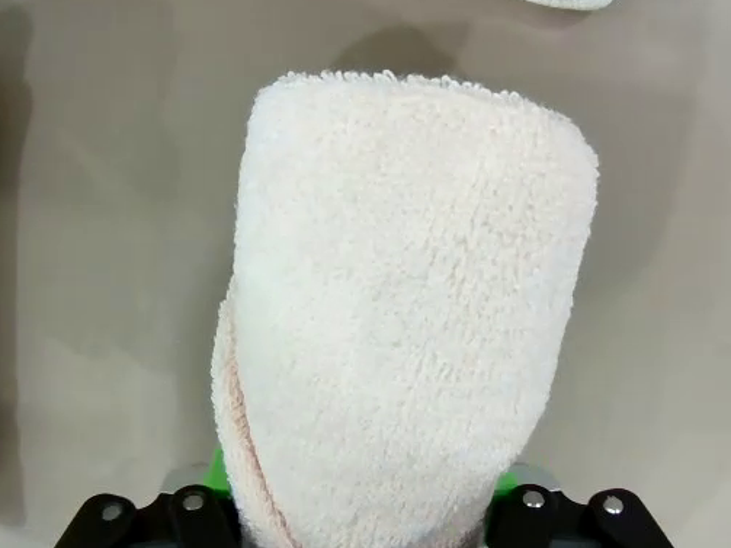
Depth difference? pixel (135, 333) vs. pixel (470, 401).
0.071 meters

Need the farther of pixel (541, 348) and pixel (7, 210) from the camera.
pixel (7, 210)

In this image, which is closer: pixel (452, 28) or pixel (66, 393)?
pixel (452, 28)

From where this photo was taken, how far away is pixel (387, 377)?
0.088 meters

Not the pixel distance, the real one: how far is pixel (7, 210) from pixel (452, 28)?
0.156 meters

Let me check the distance from pixel (66, 393) to pixel (135, 333).
0.042 meters

What is the direct line distance between pixel (387, 377) and pixel (541, 348)?
0.029 meters

